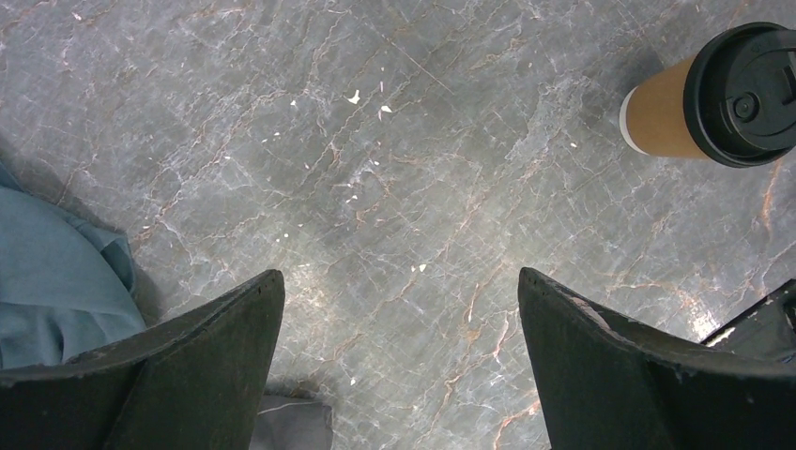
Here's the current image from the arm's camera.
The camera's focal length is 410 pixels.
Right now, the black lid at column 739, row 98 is 243 millimeters from the gripper tips.
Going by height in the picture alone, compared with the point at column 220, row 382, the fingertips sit higher.
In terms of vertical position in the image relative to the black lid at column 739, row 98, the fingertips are further down.
